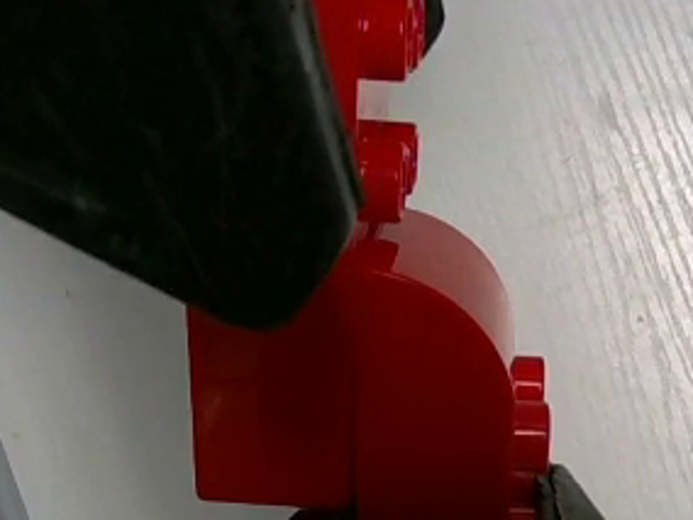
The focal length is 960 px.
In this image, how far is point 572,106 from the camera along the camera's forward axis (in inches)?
11.22

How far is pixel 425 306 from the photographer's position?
11.3 cm

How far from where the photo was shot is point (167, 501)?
0.297m

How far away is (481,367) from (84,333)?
217 mm

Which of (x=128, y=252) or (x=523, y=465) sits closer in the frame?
(x=128, y=252)

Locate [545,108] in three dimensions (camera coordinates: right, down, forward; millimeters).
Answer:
(59, -45, 287)

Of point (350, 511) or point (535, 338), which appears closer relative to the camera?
point (350, 511)

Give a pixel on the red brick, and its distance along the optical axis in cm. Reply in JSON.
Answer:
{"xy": [425, 369], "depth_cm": 11.3}

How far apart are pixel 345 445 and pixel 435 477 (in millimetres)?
12

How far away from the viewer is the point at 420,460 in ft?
0.379

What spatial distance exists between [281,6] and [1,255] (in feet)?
0.888

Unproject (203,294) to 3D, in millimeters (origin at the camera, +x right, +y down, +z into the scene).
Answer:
(-11, 3, 77)

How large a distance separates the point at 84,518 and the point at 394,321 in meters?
0.219

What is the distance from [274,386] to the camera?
4.55 inches

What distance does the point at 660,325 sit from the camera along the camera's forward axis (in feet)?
0.896

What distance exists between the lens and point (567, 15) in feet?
0.945

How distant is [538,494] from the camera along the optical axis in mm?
125

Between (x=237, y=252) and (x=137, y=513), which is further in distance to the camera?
(x=137, y=513)
